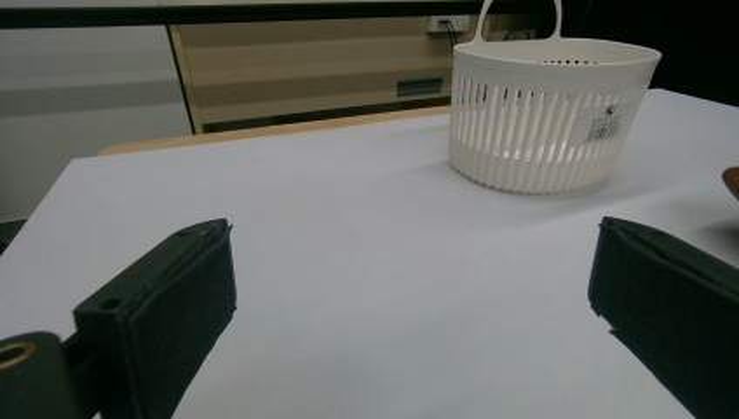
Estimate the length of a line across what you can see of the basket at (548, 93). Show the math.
Physical size ≈ 14.6 cm
Edges: (454, 64), (626, 137)
Size in pixels = √((626 - 454)² + (137 - 64)²) = 187 px
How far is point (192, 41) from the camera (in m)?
1.21
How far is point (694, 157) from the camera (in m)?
0.37
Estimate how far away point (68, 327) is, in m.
0.19
